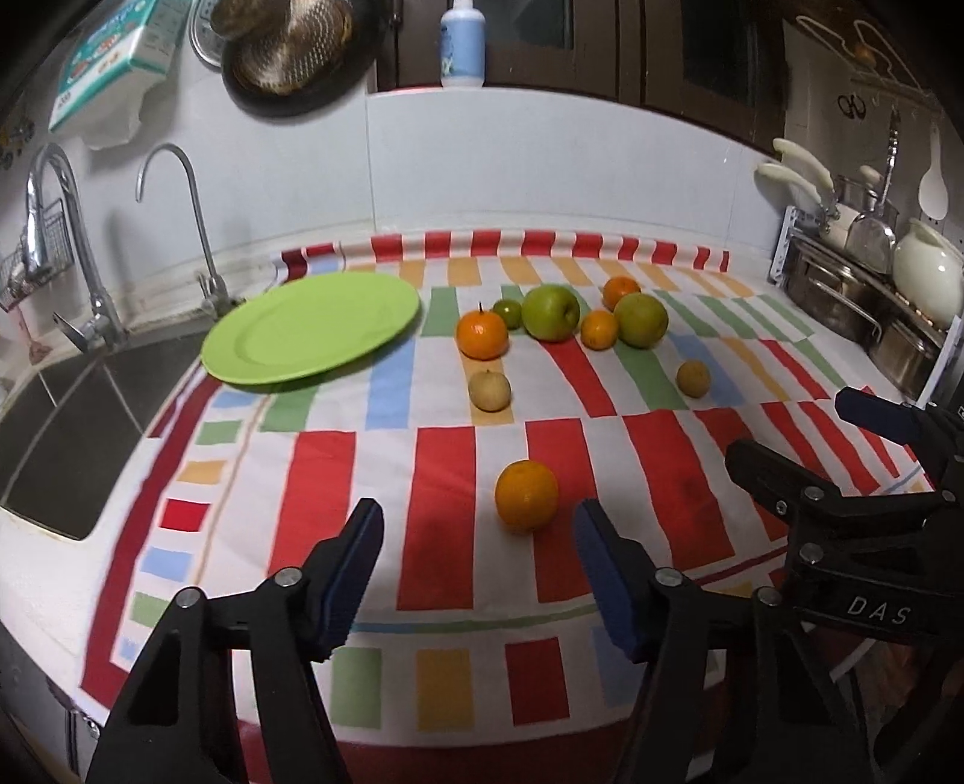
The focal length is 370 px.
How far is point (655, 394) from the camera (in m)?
0.26
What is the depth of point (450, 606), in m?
0.15
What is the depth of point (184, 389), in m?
0.27
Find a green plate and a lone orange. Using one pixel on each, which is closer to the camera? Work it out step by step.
Green plate: at (311, 326), depth: about 33.2 cm
Lone orange: at (526, 495), depth: about 16.6 cm
Comparison: 16.6 < 33.2
Closer: lone orange
